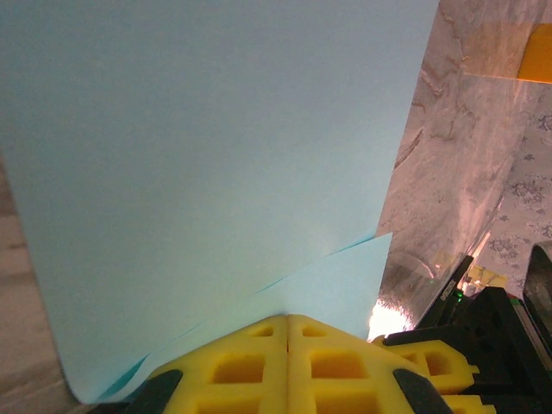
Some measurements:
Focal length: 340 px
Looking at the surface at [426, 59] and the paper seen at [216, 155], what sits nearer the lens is the paper seen at [216, 155].
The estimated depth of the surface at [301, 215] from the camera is 84 mm.
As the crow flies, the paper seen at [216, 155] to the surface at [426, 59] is 90 mm.
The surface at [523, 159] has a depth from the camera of 560 mm.
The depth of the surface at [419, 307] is 293 mm.
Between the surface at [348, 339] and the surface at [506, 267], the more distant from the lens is the surface at [506, 267].
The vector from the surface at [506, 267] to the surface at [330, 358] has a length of 705 mm.
